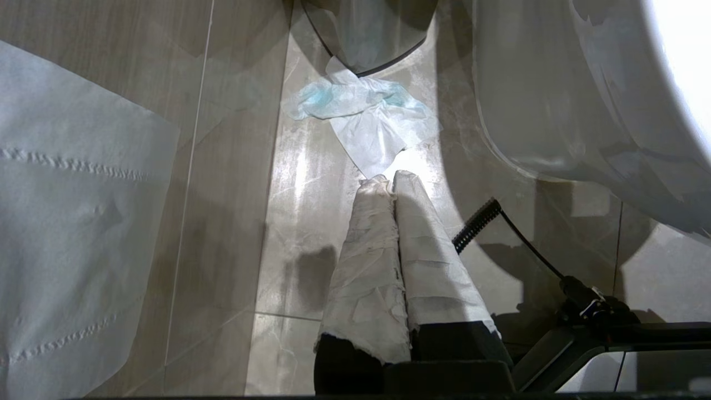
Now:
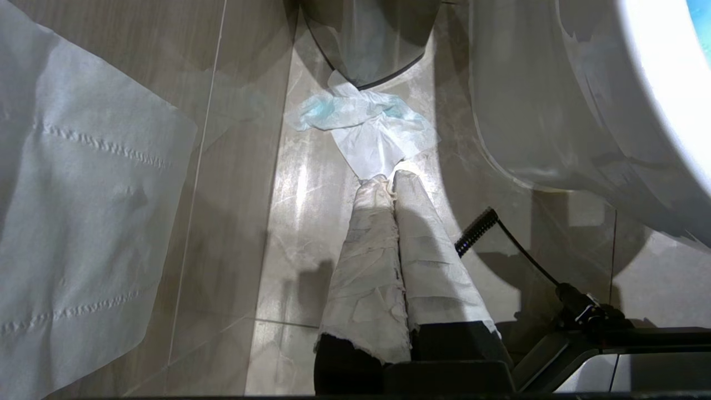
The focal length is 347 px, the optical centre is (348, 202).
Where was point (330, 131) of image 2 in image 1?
[328, 120]
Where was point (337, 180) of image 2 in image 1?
[336, 170]
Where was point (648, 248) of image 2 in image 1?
[653, 239]
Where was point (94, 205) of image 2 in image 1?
[54, 230]
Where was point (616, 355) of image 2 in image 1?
[623, 353]
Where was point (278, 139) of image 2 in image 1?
[275, 128]
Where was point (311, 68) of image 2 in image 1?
[309, 54]
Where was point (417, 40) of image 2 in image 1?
[419, 24]
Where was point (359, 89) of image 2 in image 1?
[358, 76]
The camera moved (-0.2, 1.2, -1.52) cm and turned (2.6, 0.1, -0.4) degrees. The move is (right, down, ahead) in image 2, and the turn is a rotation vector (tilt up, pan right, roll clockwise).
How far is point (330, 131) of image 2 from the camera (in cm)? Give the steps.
Same point in image 1: (328, 120)
Lens distortion: small
Corrected for the turn = (328, 120) rotated by (-2.6, -0.1, 0.4) degrees = (328, 136)
Shift in y = 136 − 131 = 5 px, too small to triangulate
Estimated depth ≈ 64.5 cm
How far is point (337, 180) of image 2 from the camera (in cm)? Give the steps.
Same point in image 1: (336, 170)
Lens distortion: small
Corrected for the turn = (336, 170) rotated by (-2.6, -0.1, 0.4) degrees = (336, 186)
Shift in y = 186 − 180 = 6 px, too small to triangulate
Estimated depth ≈ 63.5 cm
